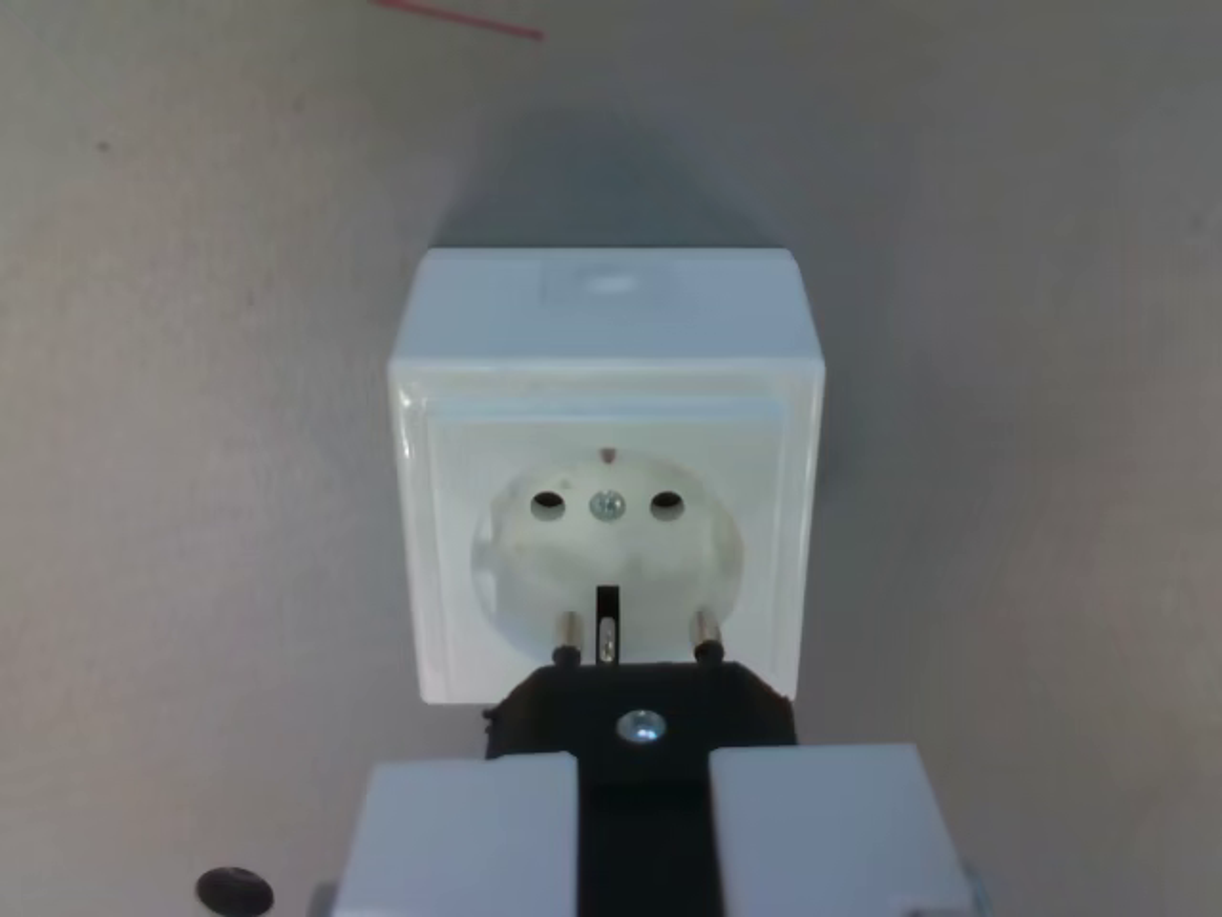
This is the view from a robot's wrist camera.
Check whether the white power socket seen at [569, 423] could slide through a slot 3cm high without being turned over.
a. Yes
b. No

b

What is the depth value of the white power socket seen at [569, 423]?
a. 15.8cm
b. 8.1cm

a

